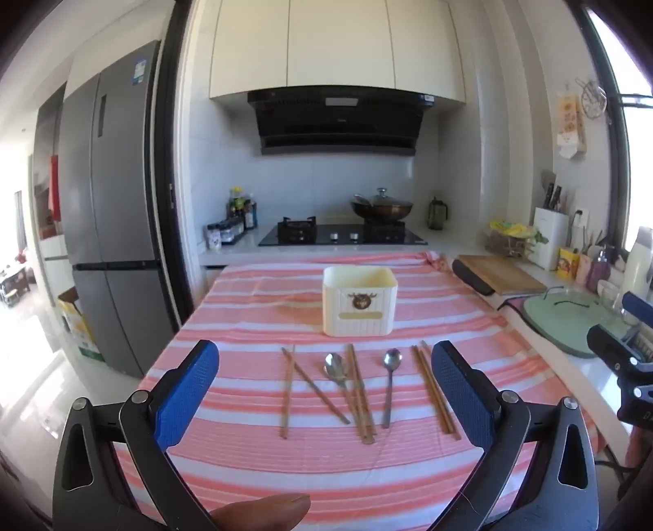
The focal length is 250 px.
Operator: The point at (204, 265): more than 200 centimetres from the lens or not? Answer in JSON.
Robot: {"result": false}
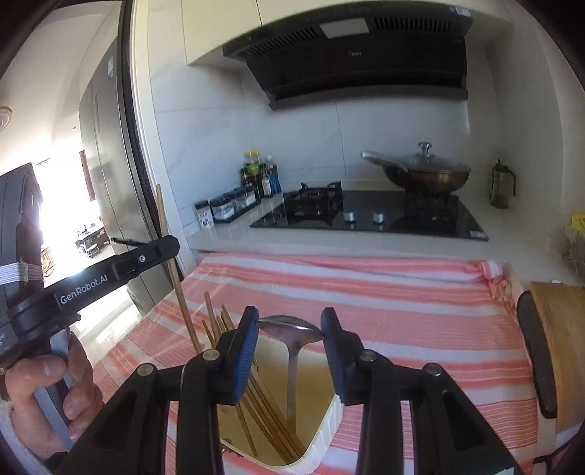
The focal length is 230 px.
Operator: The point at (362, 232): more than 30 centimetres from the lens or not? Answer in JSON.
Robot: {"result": true}
